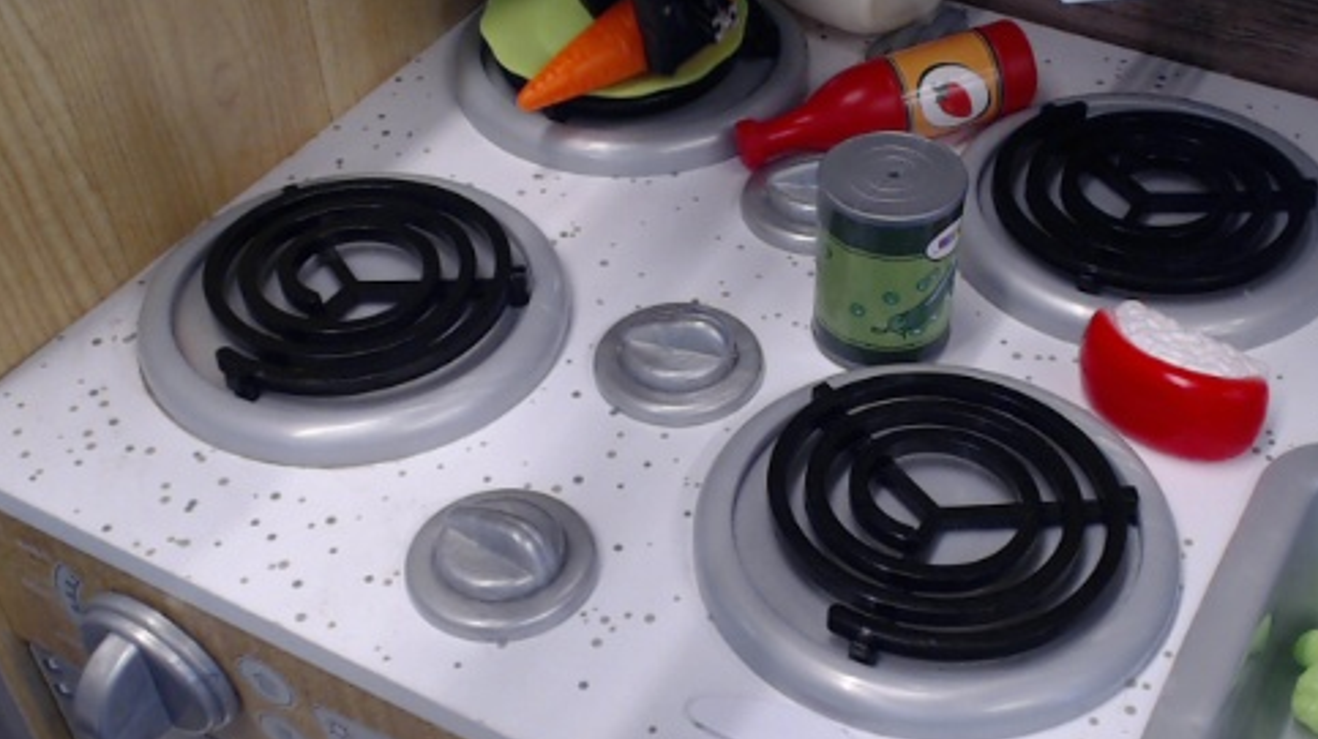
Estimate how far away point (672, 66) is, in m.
0.58
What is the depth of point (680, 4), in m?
0.55
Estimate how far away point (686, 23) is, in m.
0.56
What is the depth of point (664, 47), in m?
0.57
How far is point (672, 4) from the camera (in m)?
0.55
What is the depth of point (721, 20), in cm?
54.8
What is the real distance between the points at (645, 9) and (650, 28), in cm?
1.0
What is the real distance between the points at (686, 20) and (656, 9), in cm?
1.6
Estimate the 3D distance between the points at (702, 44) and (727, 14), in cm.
4.7
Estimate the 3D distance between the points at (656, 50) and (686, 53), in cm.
1.7
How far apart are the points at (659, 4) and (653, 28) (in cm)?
1.6
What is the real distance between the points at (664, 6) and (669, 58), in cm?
3.0
